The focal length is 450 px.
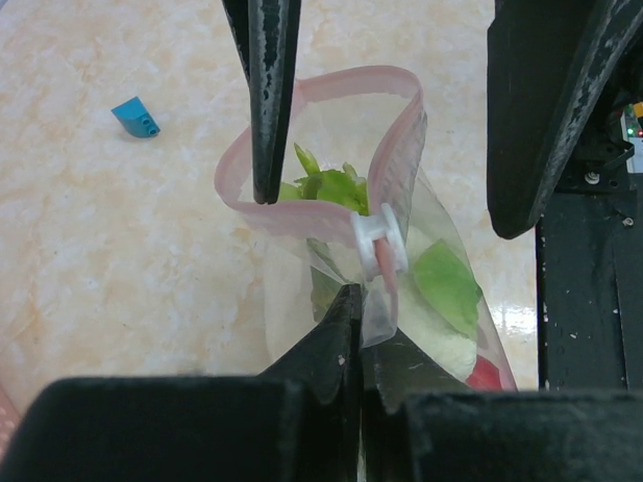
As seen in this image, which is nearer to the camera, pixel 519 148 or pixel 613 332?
pixel 519 148

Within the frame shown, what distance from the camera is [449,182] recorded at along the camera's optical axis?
441mm

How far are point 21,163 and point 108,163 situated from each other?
10.3 centimetres

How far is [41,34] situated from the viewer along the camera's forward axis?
24.43 inches

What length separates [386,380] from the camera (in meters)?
0.074

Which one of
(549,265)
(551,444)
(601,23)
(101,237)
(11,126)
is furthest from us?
(11,126)

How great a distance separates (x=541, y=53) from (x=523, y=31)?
0.012 m

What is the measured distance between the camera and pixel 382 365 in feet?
0.269

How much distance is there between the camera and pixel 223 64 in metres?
0.554

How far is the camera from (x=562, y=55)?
84 millimetres

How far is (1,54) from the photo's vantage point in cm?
61.2

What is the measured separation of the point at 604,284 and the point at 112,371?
17.11 inches

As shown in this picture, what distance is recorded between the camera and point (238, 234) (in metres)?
0.446

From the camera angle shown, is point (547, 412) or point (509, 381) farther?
point (509, 381)

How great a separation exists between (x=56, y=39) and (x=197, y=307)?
17.51 inches

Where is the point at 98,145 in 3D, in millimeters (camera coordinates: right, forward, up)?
(-247, 521, 107)

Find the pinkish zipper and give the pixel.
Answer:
[348,81]

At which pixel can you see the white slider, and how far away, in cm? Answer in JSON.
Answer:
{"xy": [378, 244], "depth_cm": 9.3}

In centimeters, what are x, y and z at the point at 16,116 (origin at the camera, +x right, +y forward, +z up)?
(-35.9, 55.9, 14.8)
